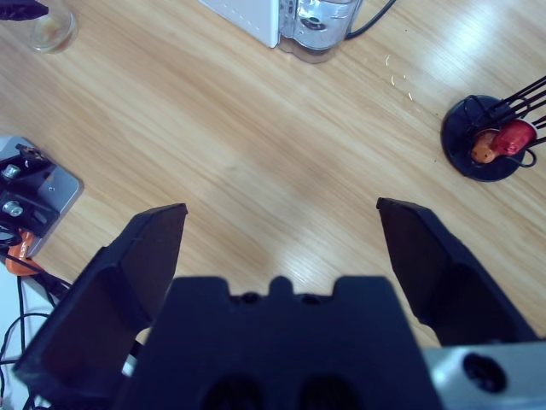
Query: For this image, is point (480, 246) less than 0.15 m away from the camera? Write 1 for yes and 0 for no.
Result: 0
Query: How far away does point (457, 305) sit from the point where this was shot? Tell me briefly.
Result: Maybe 0.074 m.
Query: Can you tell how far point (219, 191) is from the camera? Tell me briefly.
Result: Close to 0.306 m.
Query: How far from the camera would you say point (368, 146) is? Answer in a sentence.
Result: That's 0.315 m.
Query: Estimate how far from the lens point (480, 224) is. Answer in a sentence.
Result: It's roughly 0.313 m from the lens.
